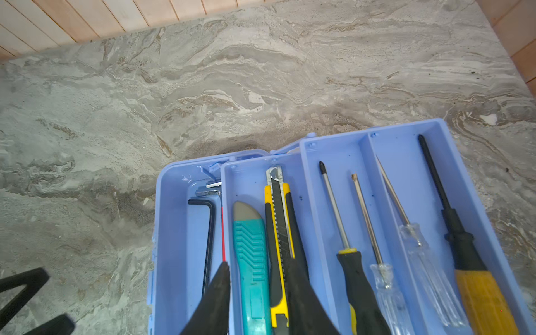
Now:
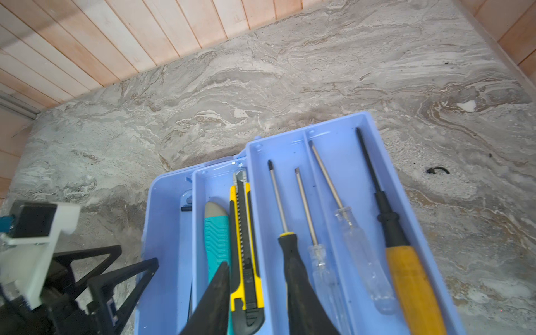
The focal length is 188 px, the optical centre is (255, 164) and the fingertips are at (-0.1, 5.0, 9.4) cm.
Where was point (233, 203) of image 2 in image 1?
[269, 206]
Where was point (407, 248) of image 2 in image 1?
[486, 273]
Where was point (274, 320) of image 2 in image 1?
out of view
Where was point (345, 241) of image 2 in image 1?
[411, 260]
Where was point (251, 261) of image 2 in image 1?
[294, 273]
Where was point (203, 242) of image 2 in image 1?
[234, 248]
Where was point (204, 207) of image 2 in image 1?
[233, 207]
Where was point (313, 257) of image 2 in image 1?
[377, 278]
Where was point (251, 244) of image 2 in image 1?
[293, 254]
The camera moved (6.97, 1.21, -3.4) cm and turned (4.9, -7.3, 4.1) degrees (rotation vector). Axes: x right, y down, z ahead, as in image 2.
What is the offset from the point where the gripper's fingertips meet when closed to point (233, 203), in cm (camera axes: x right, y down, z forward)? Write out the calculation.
Match in image 1: (269, 206)
Lens distortion: small
Without the rotation = (269, 206) rotated by (-4.9, 7.3, -4.1) degrees = (298, 222)
Parallax in x = 298 - 233 = 65 px
Pixels from centre = 298 - 255 = 43 px
Depth = (focal length * move right - pixels from centre * move ahead) / parallax = (188 * 6.97 - 43 * (-3.4)) / 65 = (1310.36 - (-146.2)) / 65 = 1456.56 / 65 = 22.4 cm
Right of the camera: about -2.6 cm
Down from the camera: about 4.4 cm
Offset = (right, down, depth) - fingertips = (-2.6, 4.4, 22.4) - (-0.1, 5.0, 9.4) = (-2.5, -0.6, 13.0) cm
Between the fingers? no
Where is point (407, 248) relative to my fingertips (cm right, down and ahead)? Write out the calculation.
Match in image 1: (486, 273)
Lens distortion: small
Without the rotation = (486, 273) rotated by (-4.9, 7.3, -4.1) degrees = (587, 299)
Parallax in x = 587 - 407 = 180 px
Pixels from centre = 587 - 255 = 332 px
Depth = (focal length * move right - pixels from centre * move ahead) / parallax = (188 * 6.97 - 332 * (-3.4)) / 180 = (1310.36 - (-1128.8)) / 180 = 2439.16 / 180 = 13.6 cm
Right of the camera: about 11.2 cm
Down from the camera: about 5.7 cm
Offset = (right, down, depth) - fingertips = (11.2, 5.7, 13.6) - (-0.1, 5.0, 9.4) = (11.3, 0.7, 4.2) cm
Between the fingers? no
